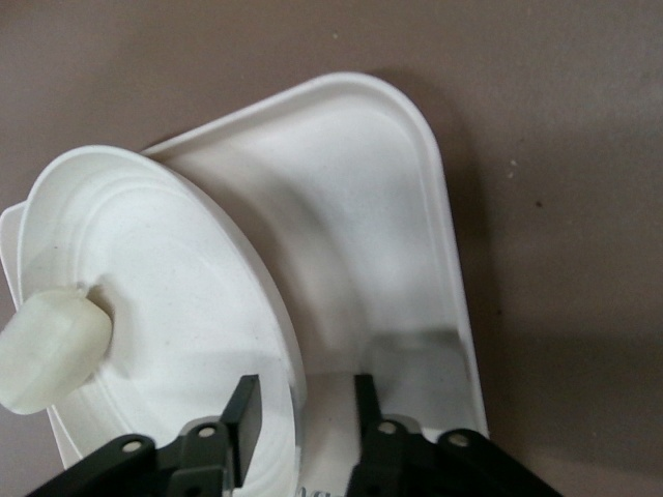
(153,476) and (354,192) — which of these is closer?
(153,476)

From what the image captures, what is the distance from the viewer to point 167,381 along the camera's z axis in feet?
0.74

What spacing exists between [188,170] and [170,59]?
5.0 cm

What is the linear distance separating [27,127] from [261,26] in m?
0.19

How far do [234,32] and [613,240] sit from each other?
0.505 feet

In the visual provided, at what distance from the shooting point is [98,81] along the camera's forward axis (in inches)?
8.21

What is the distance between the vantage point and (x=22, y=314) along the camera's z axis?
8.16 inches

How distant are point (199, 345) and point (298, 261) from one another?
8.1cm

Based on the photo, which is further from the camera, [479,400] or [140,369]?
[140,369]

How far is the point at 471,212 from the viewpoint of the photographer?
0.13 metres

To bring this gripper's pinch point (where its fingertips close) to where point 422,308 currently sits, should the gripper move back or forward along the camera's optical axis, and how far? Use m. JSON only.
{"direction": "back", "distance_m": 0.022}

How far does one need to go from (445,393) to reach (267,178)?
0.350 feet

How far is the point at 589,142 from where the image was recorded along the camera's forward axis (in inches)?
4.31

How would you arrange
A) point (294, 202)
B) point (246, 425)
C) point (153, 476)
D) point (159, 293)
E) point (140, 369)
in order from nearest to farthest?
point (153, 476) → point (246, 425) → point (294, 202) → point (159, 293) → point (140, 369)

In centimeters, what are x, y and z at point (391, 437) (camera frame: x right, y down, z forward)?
(1.6, 5.2, 11.1)

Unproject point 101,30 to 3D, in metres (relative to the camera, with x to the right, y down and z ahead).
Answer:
(-0.117, -0.111, 0.200)

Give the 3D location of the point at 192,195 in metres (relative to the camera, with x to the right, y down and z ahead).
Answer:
(-0.056, -0.022, 0.157)

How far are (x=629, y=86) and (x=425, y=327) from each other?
0.301ft

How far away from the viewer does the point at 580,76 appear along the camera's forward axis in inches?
4.23

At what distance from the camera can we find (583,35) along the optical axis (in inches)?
4.15

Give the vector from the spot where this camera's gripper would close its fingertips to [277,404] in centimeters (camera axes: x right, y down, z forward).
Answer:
(-1.5, 1.1, 2.0)

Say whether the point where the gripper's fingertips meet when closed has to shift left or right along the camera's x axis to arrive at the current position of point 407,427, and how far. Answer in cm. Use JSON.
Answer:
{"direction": "right", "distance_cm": 3.4}

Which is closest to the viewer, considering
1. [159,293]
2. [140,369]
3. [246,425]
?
[246,425]

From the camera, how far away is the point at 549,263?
0.12 metres

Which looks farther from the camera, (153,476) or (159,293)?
(159,293)

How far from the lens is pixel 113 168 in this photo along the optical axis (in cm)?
18.9

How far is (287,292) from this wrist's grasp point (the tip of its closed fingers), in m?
0.04
